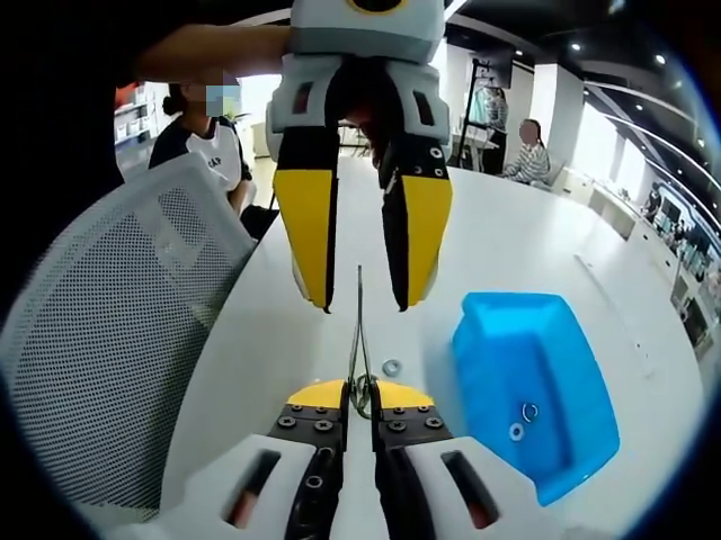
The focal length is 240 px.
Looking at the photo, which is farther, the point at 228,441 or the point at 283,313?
the point at 283,313

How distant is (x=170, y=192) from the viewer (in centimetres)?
18.6

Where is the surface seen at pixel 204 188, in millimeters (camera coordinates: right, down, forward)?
(-189, -103, 225)

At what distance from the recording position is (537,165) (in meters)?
1.540

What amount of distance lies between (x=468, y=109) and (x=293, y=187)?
196.6 cm

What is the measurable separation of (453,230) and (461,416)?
0.282 m

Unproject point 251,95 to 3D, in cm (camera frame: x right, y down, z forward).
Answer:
(-198.6, -321.4, 301.0)

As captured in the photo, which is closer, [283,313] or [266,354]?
[266,354]

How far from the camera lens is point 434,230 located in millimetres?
83

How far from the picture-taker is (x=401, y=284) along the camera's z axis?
0.085 meters

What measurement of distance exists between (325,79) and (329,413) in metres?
0.140

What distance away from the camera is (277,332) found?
0.198m

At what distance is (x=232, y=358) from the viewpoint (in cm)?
17.3

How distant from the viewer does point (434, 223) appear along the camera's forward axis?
0.083 metres

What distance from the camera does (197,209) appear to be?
22.0 centimetres

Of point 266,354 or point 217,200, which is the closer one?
point 266,354

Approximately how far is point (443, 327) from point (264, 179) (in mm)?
2978
